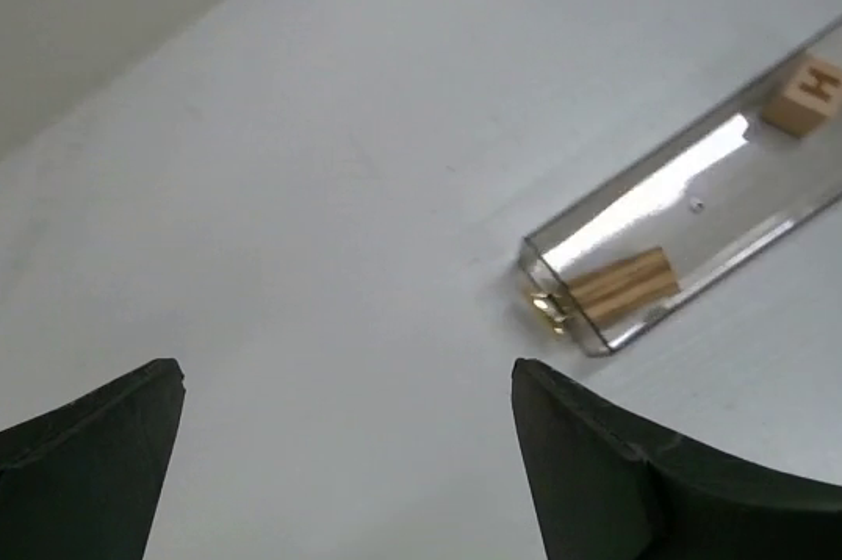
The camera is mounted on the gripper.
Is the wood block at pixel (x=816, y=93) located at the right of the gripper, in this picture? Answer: yep
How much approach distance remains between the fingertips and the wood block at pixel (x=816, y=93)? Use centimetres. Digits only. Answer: 23.7
